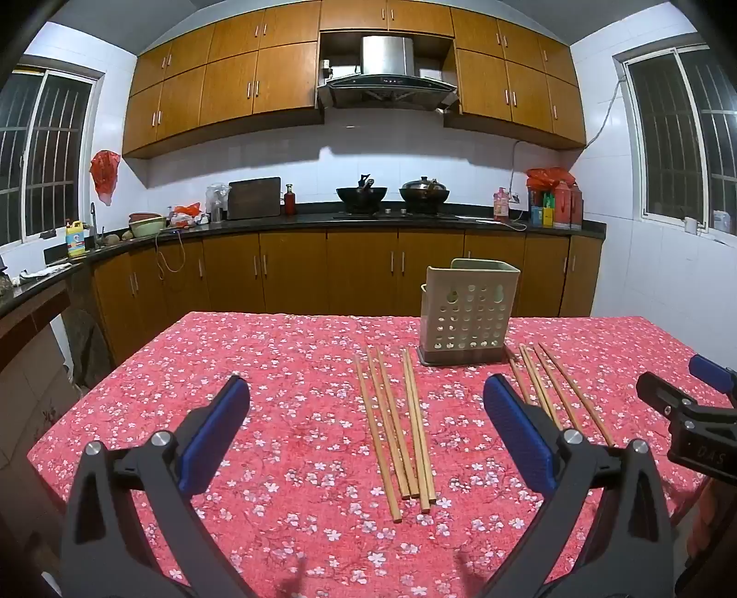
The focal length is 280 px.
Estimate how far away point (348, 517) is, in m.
0.174
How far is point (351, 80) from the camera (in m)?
1.301
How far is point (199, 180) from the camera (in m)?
1.849
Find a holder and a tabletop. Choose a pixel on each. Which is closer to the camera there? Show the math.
Holder: at (468, 312), depth ≈ 36.9 cm
Tabletop: at (277, 349), depth ≈ 43.6 cm
Compare the depths: 36.9 < 43.6
Closer to the camera: holder
